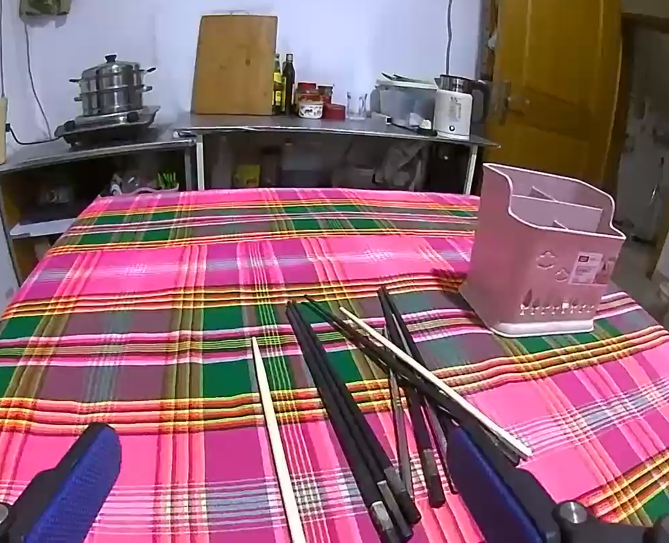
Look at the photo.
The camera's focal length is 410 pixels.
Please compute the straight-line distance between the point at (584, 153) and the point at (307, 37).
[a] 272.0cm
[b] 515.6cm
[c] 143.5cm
[c] 143.5cm
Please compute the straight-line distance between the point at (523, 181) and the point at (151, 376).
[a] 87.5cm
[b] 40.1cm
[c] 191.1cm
[b] 40.1cm
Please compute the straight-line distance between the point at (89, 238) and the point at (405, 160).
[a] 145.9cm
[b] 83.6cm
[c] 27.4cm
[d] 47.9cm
[a] 145.9cm
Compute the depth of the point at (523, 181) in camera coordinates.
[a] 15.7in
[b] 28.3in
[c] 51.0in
[a] 15.7in
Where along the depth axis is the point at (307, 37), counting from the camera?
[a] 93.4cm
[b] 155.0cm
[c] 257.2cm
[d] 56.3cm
[b] 155.0cm
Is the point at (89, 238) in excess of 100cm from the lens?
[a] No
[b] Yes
[a] No
